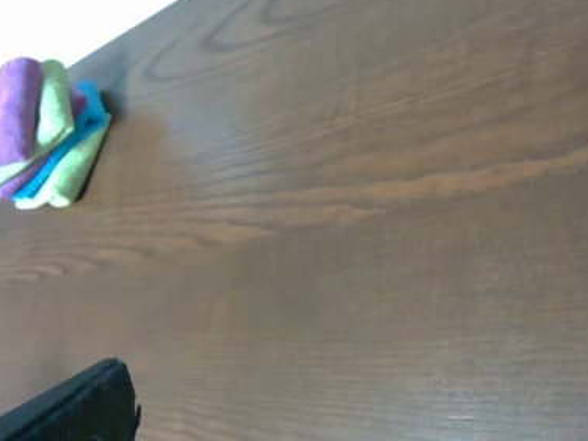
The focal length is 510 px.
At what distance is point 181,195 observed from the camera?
0.530m

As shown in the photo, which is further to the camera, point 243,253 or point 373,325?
point 243,253

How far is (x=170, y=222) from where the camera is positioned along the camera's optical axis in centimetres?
52.8

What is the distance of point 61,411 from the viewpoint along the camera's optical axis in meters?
0.082

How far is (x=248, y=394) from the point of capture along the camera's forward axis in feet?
1.278

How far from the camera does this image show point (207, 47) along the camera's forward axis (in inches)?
23.02

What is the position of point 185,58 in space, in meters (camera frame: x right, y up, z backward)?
(-0.123, 0.188, -0.610)

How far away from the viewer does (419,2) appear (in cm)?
38.8

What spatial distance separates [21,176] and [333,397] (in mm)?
508

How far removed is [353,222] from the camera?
36.9cm

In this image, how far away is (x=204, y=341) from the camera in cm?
44.0

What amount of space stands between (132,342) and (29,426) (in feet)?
1.495

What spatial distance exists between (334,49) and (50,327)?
0.449 metres

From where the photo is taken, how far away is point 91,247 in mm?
617

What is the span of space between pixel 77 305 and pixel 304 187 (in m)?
0.328

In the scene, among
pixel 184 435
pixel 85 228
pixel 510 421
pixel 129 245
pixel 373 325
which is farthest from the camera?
pixel 85 228

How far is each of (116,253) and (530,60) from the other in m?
0.454

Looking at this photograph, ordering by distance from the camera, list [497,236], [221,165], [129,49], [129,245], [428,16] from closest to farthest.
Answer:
[497,236], [428,16], [221,165], [129,245], [129,49]

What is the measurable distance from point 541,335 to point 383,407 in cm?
10.7

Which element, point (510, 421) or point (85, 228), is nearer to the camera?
point (510, 421)

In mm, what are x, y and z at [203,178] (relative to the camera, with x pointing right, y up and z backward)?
(-86, 41, -512)

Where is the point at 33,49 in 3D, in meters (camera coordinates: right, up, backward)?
(-0.407, 0.272, -0.863)

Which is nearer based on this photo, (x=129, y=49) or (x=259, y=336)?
(x=259, y=336)
